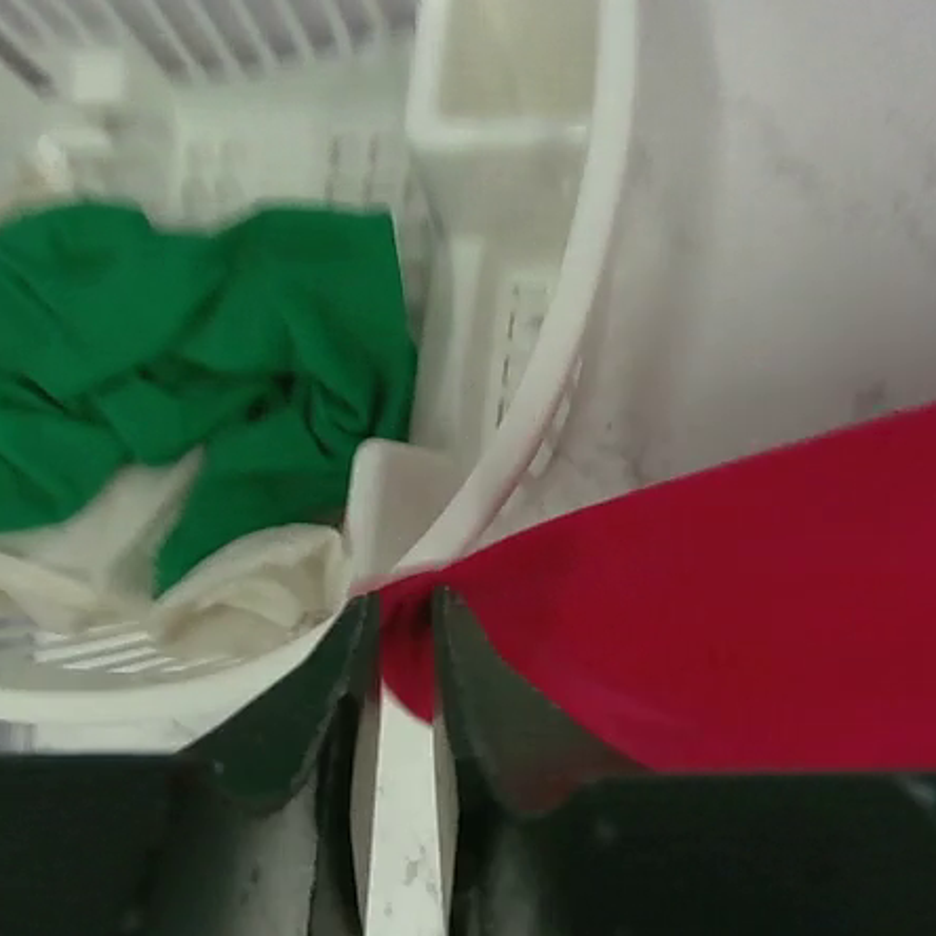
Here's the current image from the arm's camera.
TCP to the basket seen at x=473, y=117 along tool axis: 252mm.
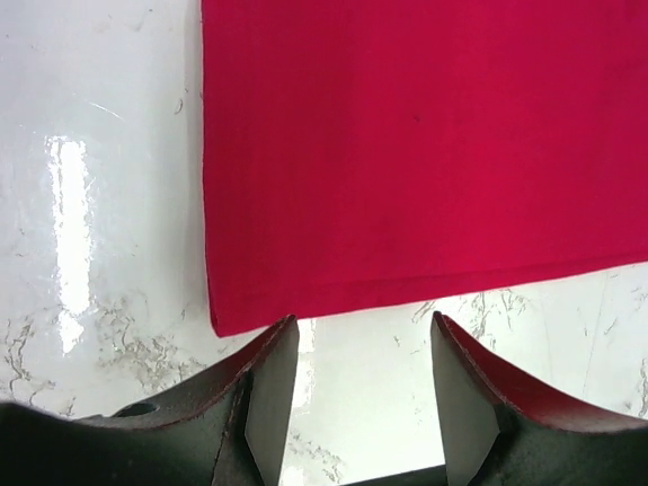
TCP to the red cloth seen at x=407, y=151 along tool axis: 91mm.
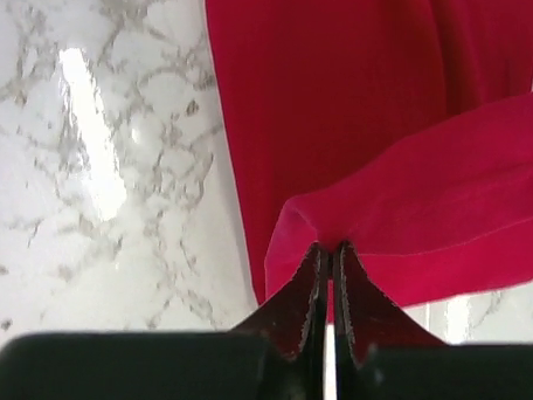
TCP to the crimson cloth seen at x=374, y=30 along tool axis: 128mm.
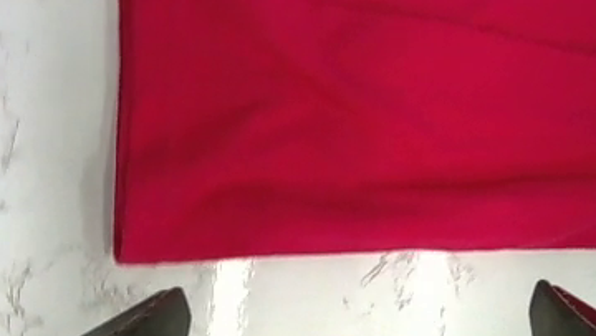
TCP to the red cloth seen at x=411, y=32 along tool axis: 205mm.
